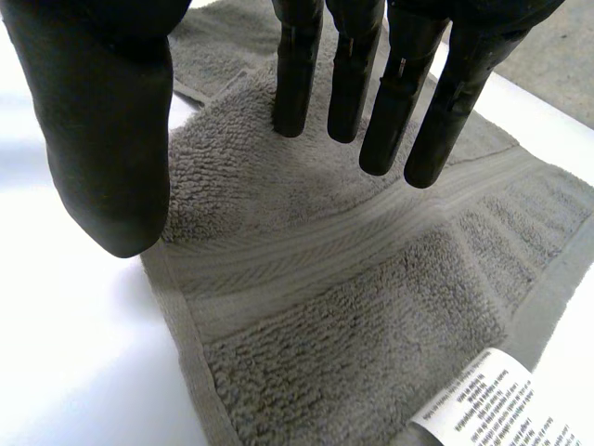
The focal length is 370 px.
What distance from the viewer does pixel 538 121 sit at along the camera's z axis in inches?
23.50

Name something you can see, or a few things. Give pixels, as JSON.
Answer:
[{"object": "towel", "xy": [372, 307]}]

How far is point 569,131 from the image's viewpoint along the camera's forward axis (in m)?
0.591

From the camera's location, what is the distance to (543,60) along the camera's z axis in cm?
66.8

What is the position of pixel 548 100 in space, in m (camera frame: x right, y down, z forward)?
(0.470, -0.219, 0.666)

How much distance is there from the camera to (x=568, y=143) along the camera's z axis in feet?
1.832

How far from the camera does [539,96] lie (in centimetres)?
67.8

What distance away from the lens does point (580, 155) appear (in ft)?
1.764

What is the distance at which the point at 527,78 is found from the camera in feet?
2.274

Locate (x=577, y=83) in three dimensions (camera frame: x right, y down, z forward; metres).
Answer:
(0.494, -0.238, 0.630)

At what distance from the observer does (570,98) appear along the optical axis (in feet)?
2.104
